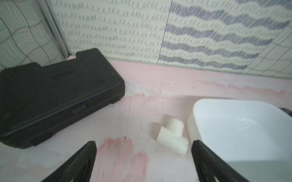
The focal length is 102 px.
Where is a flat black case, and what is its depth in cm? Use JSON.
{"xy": [55, 97], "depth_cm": 22.4}
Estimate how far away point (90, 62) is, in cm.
32.2
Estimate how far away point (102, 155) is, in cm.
21.3
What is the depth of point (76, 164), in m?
0.068
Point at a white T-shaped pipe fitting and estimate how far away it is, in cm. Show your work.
Position in the image: (172, 137)
Edges: (170, 148), (181, 121)
Size in pixels = √((181 − 170)² + (148 − 121)²) = 29 px
Physical size ≈ 6.2 cm
Depth = focal length × physical size ÷ size in pixels = 102 × 6.2 ÷ 29 = 21.8 cm
